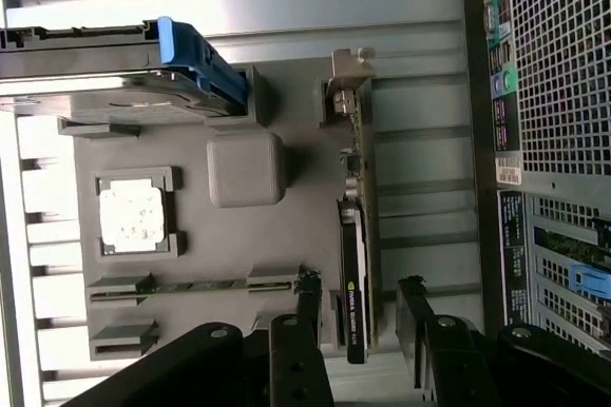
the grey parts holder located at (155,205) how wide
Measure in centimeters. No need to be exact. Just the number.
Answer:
5
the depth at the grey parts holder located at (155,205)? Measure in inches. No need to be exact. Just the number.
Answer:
11
